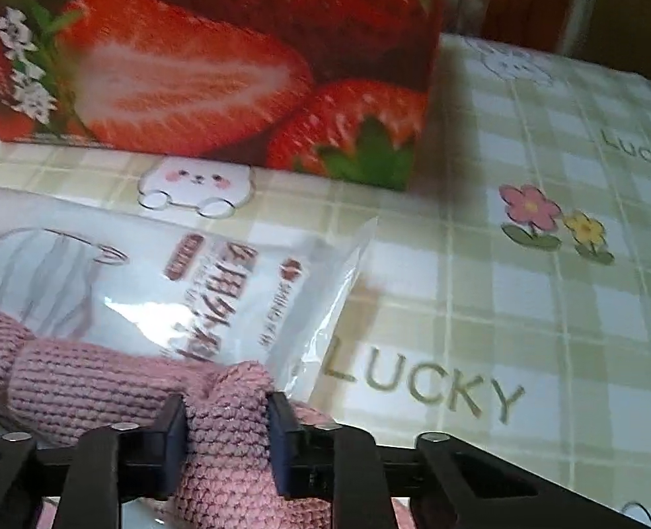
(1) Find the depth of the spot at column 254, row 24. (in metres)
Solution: Roughly 0.220m from the viewpoint.
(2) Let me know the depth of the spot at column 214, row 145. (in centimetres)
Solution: That's 28.5cm.
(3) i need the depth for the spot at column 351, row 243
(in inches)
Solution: Depth: 10.0in.
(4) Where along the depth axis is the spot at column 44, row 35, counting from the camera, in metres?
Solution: Estimated at 0.234m.
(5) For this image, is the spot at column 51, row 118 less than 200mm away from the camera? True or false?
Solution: false
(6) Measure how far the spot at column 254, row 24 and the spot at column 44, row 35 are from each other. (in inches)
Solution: The distance is about 5.1in.
